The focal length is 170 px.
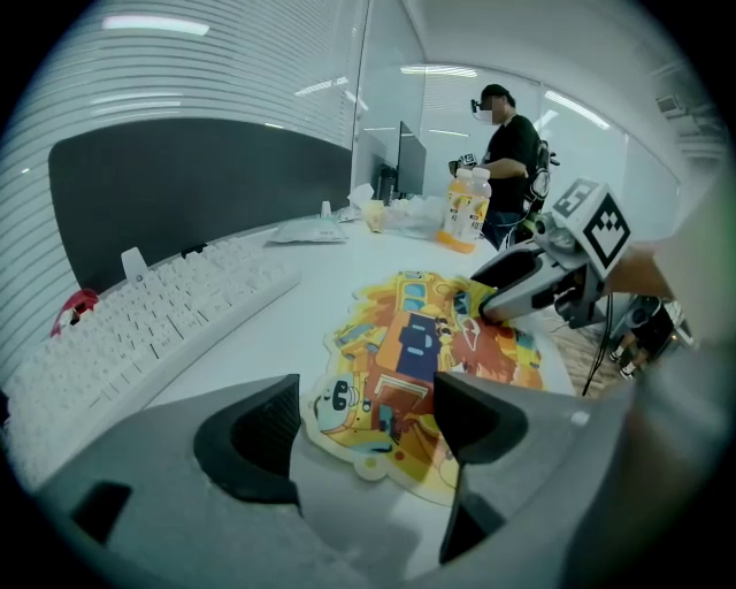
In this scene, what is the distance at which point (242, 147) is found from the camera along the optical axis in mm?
253

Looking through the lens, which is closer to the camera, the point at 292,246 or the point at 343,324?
the point at 343,324

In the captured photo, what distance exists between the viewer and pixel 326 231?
0.381m

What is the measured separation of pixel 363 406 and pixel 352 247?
29.0cm

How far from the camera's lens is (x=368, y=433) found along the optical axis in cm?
8.3

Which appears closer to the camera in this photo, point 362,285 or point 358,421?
point 358,421

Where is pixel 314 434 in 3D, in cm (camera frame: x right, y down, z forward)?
(-3.0, 8.1, 7.9)

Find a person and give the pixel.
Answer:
[506,151]

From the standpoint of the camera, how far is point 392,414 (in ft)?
0.306

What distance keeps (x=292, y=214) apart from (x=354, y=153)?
1.487 feet

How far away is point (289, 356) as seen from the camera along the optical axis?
0.123 metres

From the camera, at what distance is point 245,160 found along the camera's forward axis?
275 mm

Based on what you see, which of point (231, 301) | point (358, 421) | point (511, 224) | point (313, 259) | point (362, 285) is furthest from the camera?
point (511, 224)

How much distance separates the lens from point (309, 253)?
29.6cm

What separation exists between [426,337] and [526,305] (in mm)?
109

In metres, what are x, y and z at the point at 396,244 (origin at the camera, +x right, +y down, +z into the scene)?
(0.064, -0.106, 0.387)

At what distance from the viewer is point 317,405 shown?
94mm

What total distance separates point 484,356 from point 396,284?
5.23 inches
